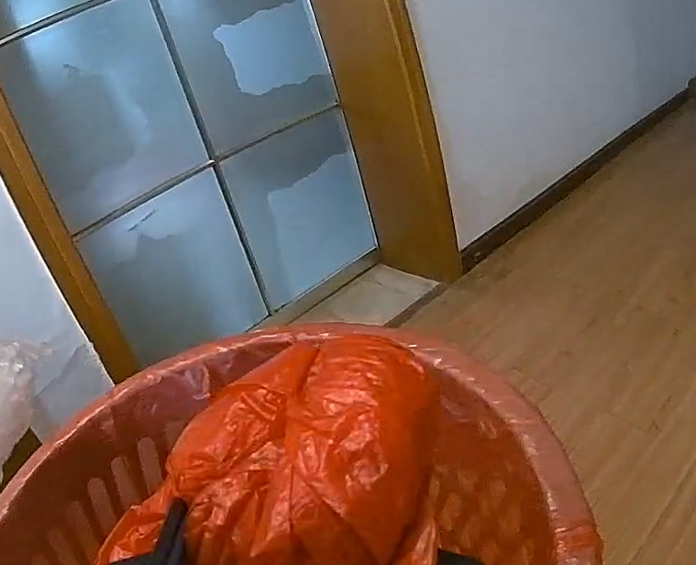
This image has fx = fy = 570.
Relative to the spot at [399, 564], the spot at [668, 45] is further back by 2.5 m.
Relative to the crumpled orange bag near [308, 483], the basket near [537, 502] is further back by 0.1 m.
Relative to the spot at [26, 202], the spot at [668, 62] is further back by 1.7 m.
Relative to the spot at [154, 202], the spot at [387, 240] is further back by 0.5 m.
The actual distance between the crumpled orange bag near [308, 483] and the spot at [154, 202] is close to 1.4 m.
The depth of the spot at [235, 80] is 1.4 m.
